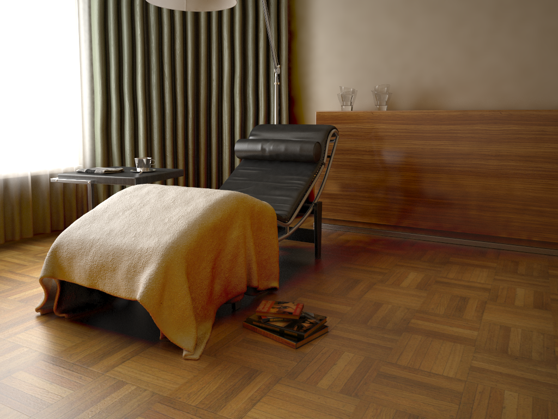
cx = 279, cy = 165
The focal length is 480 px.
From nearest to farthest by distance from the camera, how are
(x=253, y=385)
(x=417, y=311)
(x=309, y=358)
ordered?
(x=253, y=385), (x=309, y=358), (x=417, y=311)

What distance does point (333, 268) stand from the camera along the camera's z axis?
270 cm

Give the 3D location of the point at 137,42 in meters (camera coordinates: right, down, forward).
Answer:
(-1.06, -0.92, 3.60)

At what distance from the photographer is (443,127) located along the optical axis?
3217 mm

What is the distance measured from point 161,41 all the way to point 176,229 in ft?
7.52

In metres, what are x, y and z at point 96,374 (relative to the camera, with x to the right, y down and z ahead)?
(-0.59, 0.68, 1.56)

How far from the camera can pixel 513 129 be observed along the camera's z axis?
3021 mm

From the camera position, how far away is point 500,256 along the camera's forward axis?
2.96 metres

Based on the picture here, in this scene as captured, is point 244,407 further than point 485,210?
No

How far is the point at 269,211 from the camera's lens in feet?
7.63

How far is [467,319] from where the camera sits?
79.2 inches

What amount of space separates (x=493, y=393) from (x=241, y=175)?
190 cm

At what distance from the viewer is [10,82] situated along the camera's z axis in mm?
3040

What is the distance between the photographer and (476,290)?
7.73ft

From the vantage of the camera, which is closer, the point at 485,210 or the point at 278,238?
the point at 278,238

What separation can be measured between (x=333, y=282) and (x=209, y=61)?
7.21 feet

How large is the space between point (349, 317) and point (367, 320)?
8 cm

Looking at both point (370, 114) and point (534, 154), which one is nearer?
point (534, 154)

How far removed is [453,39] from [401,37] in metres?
0.39

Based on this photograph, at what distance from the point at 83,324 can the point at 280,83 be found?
8.43 ft

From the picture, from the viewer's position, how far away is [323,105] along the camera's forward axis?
4.08 m

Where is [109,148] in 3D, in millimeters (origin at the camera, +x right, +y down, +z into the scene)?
(-1300, -138, 3698)

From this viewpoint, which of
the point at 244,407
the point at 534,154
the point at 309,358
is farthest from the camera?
the point at 534,154
